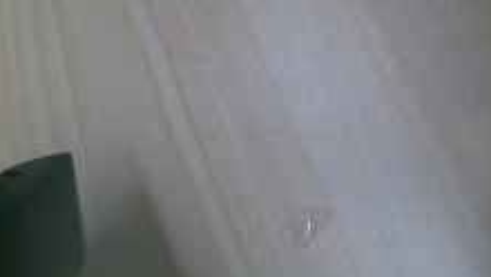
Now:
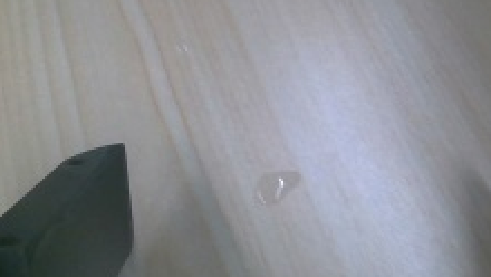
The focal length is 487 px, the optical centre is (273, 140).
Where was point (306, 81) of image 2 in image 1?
[337, 105]
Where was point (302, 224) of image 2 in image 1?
[337, 269]
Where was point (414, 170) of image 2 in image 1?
[459, 209]
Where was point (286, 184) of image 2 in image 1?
[316, 222]
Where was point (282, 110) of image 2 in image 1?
[310, 137]
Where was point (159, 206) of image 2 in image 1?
[173, 246]
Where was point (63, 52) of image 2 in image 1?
[62, 64]
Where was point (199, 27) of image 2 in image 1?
[216, 41]
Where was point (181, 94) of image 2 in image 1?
[197, 116]
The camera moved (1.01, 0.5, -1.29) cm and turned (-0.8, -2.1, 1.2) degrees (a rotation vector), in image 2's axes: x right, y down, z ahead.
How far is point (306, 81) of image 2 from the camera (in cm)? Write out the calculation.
In image 1: (337, 105)
Lens distortion: small
Without the rotation = (337, 105) rotated by (0.8, 2.1, -1.2) degrees = (355, 96)
Disparity in x = 355 - 306 = 49 px
Pixels from centre = 355 - 273 = 82 px
Depth = (focal length * move right - pixels from centre * move ahead) / disparity = (487 * 1.01 - 82 * (-1.29)) / 49 = (491.87 - (-105.78)) / 49 = 597.65 / 49 = 12.2 cm
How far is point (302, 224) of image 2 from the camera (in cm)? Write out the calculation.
In image 1: (337, 269)
Lens distortion: small
Without the rotation = (337, 269) rotated by (0.8, 2.1, -1.2) degrees = (358, 261)
Disparity in x = 358 - 302 = 56 px
Pixels from centre = 358 - 273 = 85 px
Depth = (focal length * move right - pixels from centre * move ahead) / disparity = (487 * 1.01 - 85 * (-1.29)) / 56 = (491.87 - (-109.65)) / 56 = 601.52 / 56 = 10.7 cm
